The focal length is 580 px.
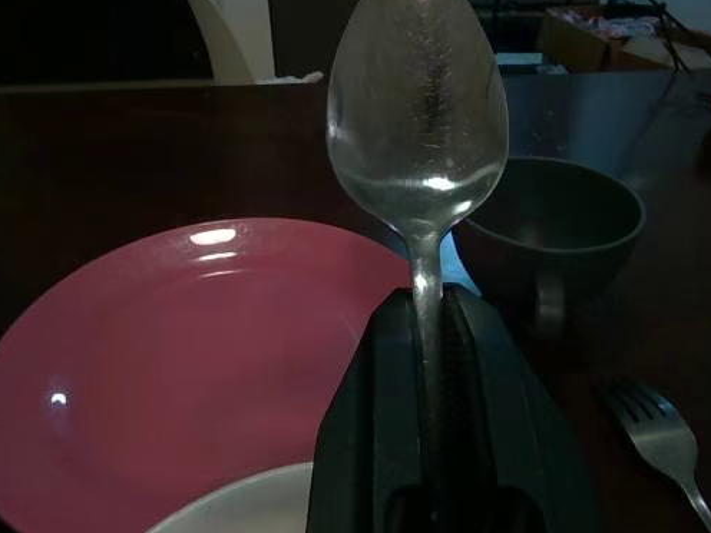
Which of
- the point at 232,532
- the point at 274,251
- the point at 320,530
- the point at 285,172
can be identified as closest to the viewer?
the point at 320,530

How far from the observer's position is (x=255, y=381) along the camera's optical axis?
0.280 metres

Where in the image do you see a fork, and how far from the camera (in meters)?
(667, 453), 0.242 meters

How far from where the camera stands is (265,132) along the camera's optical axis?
21.70 inches

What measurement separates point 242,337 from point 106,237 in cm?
15.7

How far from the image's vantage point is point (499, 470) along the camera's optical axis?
6.8 centimetres

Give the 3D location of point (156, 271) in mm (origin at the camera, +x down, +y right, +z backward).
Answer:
(3, -112, -336)

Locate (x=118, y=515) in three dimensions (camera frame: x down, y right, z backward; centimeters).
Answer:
(8.8, -8.5, -21.8)

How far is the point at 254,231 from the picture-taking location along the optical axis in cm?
36.0

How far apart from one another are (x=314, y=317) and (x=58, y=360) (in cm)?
12.3

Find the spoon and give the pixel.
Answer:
(417, 108)

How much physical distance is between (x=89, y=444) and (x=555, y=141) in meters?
0.451

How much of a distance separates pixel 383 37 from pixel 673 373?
238 millimetres

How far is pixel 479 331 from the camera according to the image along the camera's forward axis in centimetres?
8.7

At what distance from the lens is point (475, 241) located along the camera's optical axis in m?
0.287

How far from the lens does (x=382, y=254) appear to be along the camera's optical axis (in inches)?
13.35

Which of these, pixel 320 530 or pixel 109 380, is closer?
pixel 320 530

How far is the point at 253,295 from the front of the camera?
1.081 ft

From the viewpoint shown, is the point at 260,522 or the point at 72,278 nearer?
the point at 260,522

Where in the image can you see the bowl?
(562, 221)
